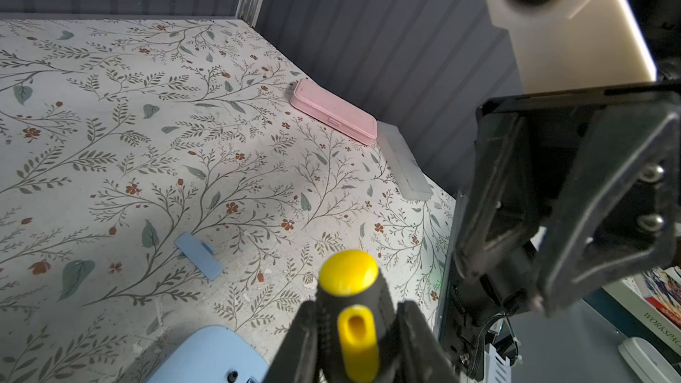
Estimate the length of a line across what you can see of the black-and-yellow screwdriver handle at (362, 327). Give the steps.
Actual size ≈ 2.0 cm
Edge pixels: (318, 329), (395, 326)
Apparent size = √((395 - 318)² + (329 - 326)²) = 77 px
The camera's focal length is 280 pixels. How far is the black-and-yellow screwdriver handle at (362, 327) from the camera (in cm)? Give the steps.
Depth = focal length × actual size / apparent size = 280 × 2.0 / 77 = 7.3 cm
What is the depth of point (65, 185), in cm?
27.5
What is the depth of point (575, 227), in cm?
8.6
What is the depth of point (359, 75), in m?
0.696
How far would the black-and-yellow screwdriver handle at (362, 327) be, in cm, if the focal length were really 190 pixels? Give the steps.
Depth = focal length × actual size / apparent size = 190 × 2.0 / 77 = 4.9 cm
